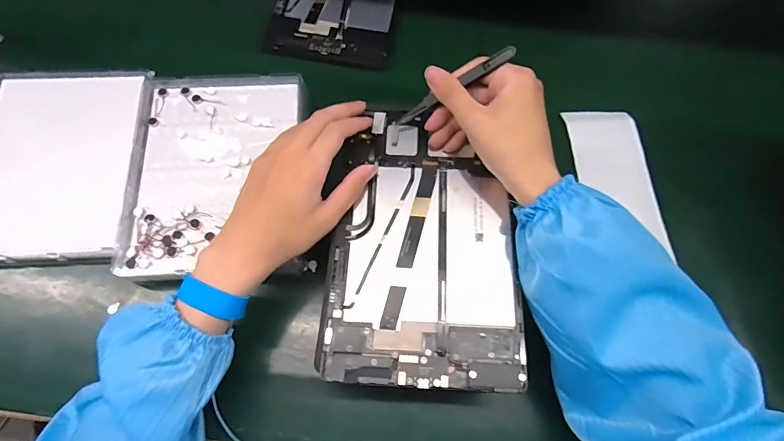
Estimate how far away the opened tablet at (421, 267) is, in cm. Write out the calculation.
Edge pixels: (401, 110), (401, 387)
Physical span across the line of sight ≈ 22.9 cm
Span in pixels = 387 - 110 = 277 px
Focal length ≈ 430 px
Depth = focal length · physical span / span in pixels = 430 · 22.9 / 277 = 35.5 cm
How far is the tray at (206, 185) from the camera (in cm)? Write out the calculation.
Edge pixels: (229, 76), (180, 278)
Physical span across the line of sight ≈ 21.3 cm
Span in pixels = √((229 - 180)² + (278 - 76)²) = 208 px
Depth = focal length · physical span / span in pixels = 430 · 21.3 / 208 = 44.0 cm
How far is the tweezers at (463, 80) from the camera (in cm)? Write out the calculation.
Edge pixels: (394, 123), (516, 48)
Physical span across the line of sight ≈ 12.0 cm
Span in pixels = √((516 - 394)² + (123 - 48)²) = 143 px
Depth = focal length · physical span / span in pixels = 430 · 12.0 / 143 = 36.1 cm
